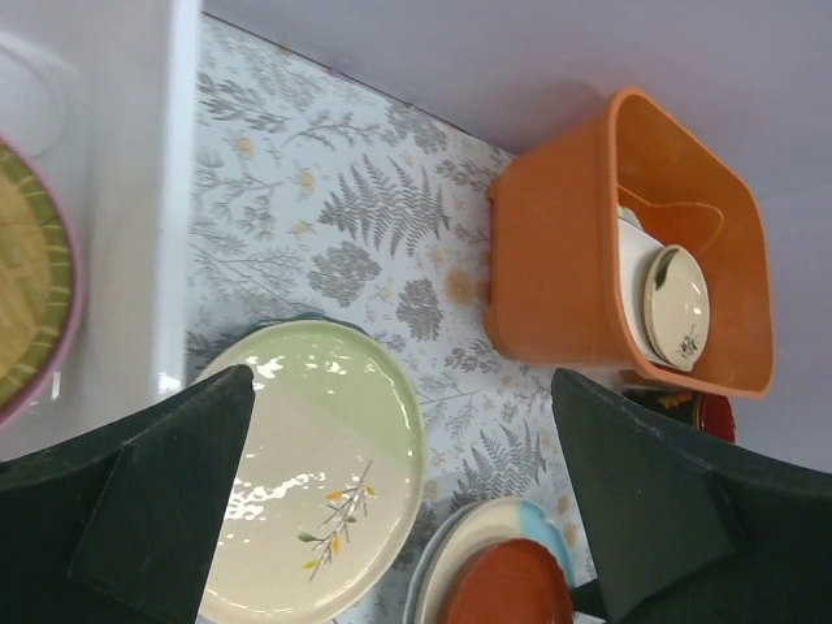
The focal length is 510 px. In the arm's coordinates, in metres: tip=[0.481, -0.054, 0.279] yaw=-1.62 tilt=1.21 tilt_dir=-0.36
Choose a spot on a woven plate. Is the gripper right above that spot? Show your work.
Woven plate: pixel (35, 254)
Where the gripper would land: (161, 404)
Offset right in the image ≈ -0.085 m
Offset up in the image ≈ 0.071 m
Image right, in the arm's axes = (cos(yaw), sin(yaw)) = (cos(-1.62), sin(-1.62)) = (-0.049, -0.999)
Image up, in the arm's axes = (-sin(yaw), cos(yaw)) = (0.999, -0.049)
Move = offset right × image right + offset up × image up = -0.085 × (-0.049, -0.999) + 0.071 × (0.999, -0.049) = (0.075, 0.081) m
New position = tip + move = (0.481, -0.054) + (0.075, 0.081) = (0.556, 0.027) m
Distance to move = √(0.075² + 0.081²) = 0.110 m
Lined up (within 0.02 m)? 0.110 ≥ 0.02, so no
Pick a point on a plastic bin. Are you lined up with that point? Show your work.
Plastic bin: pixel (553, 312)
Where the gripper would land: (161, 404)
Offset right in the image ≈ 0.298 m
Offset up in the image ≈ 0.092 m
Image right, in the arm's axes = (cos(yaw), sin(yaw)) = (cos(-1.62), sin(-1.62)) = (-0.049, -0.999)
Image up, in the arm's axes = (-sin(yaw), cos(yaw)) = (0.999, -0.049)
Move = offset right × image right + offset up × image up = 0.298 × (-0.049, -0.999) + 0.092 × (0.999, -0.049) = (0.077, -0.302) m
New position = tip + move = (0.481, -0.054) + (0.077, -0.302) = (0.558, -0.356) m
Distance to move = √(0.077² + (-0.302)²) = 0.312 m
Lined up (within 0.02 m)? 0.312 ≥ 0.02, so no
